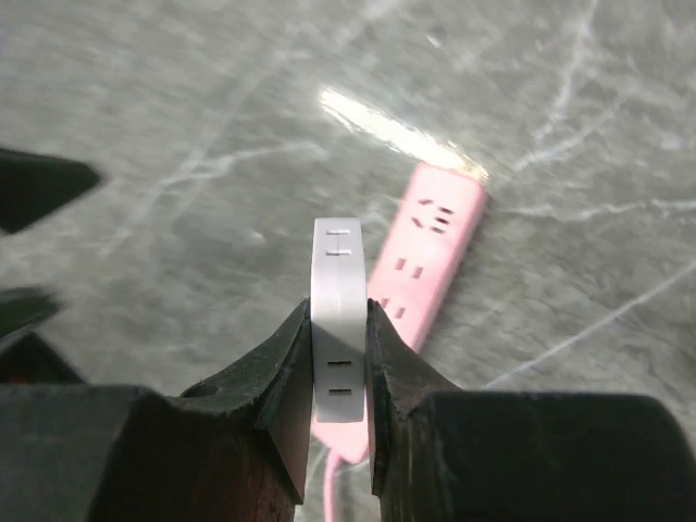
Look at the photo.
Q1. How do pixel (520, 255) and the off-white square adapter at (338, 283) compare, which is closer to the camera?
A1. the off-white square adapter at (338, 283)

Q2. How do pixel (163, 154) and pixel (600, 269) compare, which is closer to the camera?
A2. pixel (600, 269)

Q3. What is the Euclidean distance between the off-white square adapter at (338, 283) and pixel (600, 269)? A rough figure will do. Don't use digits.
A3. twenty centimetres

Q4. Has pixel (375, 57) got more than 18 centimetres of space between it and the camera?
A4. yes

